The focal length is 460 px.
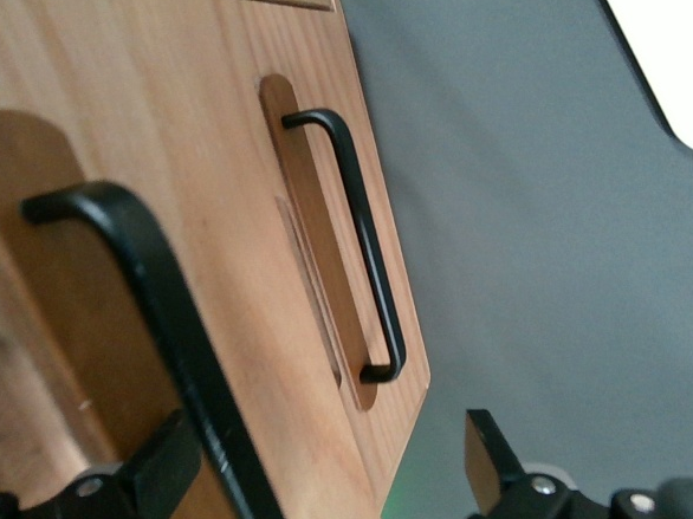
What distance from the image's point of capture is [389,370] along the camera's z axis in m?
0.277

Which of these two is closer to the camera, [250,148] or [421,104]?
[250,148]

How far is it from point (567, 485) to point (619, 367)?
312 mm

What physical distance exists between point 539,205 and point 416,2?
0.166m

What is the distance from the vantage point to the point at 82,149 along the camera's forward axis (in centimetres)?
13.1

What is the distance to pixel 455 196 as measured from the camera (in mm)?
354

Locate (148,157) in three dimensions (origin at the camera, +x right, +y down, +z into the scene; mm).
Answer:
(-66, -34, 152)

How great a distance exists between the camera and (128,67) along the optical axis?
0.149m

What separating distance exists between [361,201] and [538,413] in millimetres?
288

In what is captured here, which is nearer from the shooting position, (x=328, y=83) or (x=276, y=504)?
(x=276, y=504)

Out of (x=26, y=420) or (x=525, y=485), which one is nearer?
(x=525, y=485)

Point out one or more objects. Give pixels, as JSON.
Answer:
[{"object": "black wire handle", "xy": [148, 273]}]

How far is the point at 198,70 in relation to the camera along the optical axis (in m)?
0.180

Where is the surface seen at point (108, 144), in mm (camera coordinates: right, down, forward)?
(-72, -35, 139)

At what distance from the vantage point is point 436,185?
357 mm

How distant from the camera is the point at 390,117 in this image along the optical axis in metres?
0.350

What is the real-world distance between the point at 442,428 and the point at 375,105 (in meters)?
0.315

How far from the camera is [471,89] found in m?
0.319
